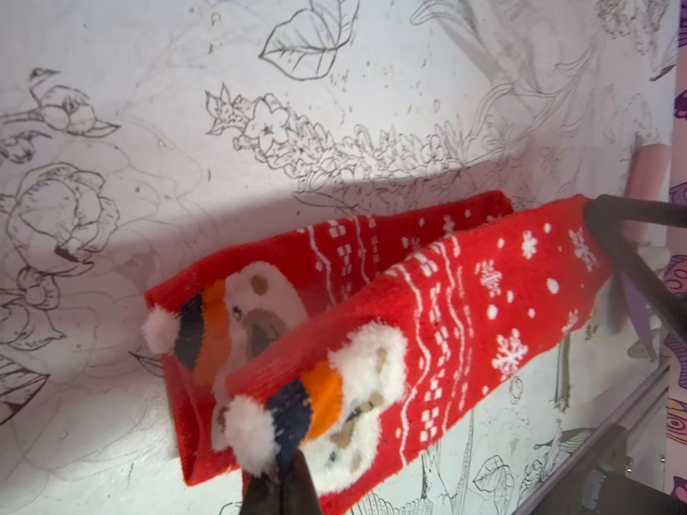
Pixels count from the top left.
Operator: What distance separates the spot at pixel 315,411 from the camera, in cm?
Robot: Somewhere near 8.5 centimetres.
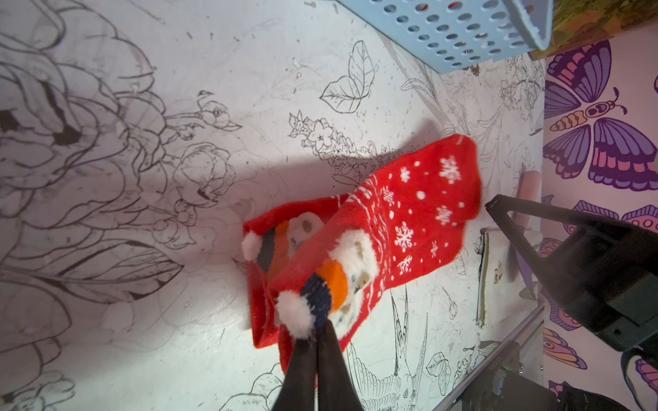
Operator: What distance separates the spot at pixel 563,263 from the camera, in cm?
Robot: Somewhere near 17.3 centimetres.
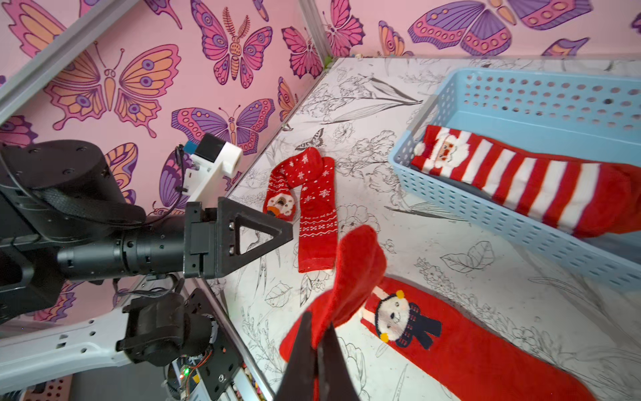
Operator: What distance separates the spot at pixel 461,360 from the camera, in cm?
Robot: Somewhere near 26.4 centimetres.
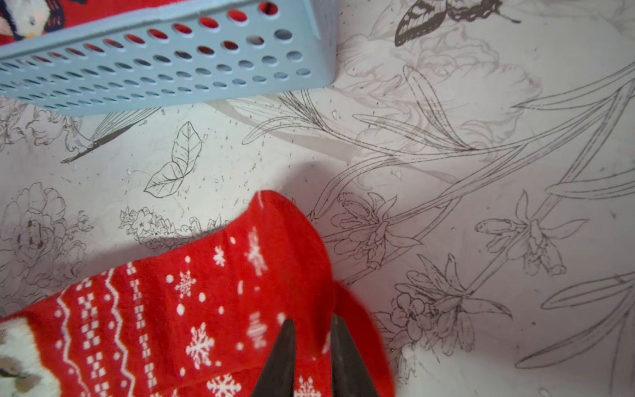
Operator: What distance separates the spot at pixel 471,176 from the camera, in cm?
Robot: Somewhere near 13.4 centimetres.
